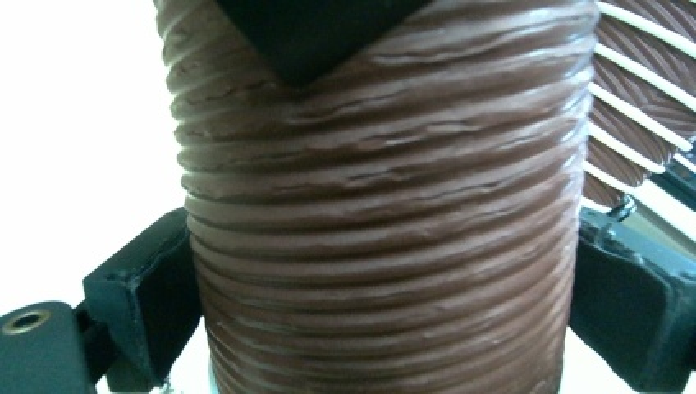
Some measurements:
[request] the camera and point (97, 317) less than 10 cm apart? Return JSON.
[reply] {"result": true}
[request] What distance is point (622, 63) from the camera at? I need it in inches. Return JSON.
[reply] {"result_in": 5.8}
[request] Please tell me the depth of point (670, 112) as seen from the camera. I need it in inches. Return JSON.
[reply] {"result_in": 5.8}
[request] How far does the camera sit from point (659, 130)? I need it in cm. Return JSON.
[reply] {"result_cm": 15.1}
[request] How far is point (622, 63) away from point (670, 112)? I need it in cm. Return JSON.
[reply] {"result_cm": 2.9}
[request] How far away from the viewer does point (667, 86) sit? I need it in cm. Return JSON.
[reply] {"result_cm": 14.3}
